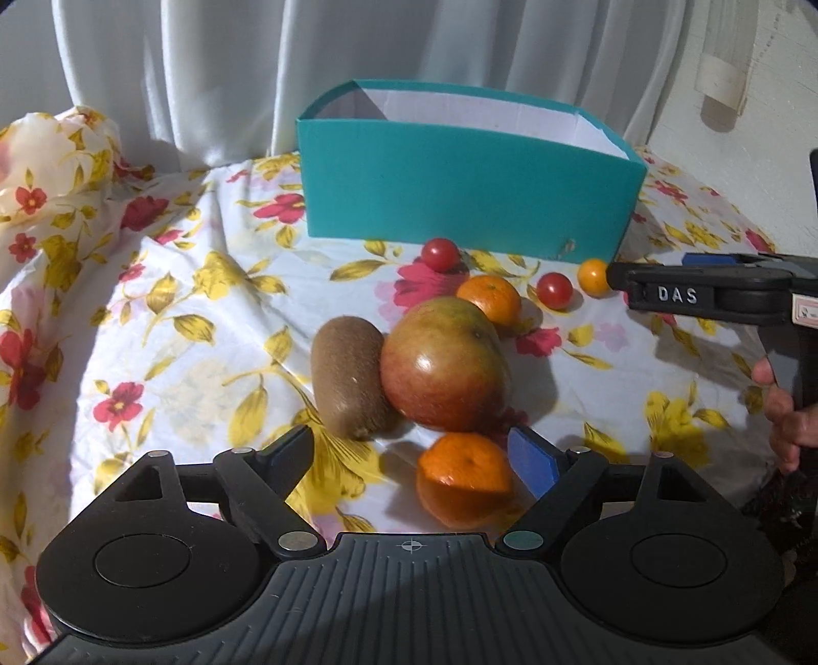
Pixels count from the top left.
### How is the kiwi positioned relative to the camera? Give its x, y, z in inches, where the axes are x right, y down, z forward.
(-1.0, 1.3, 7.0)

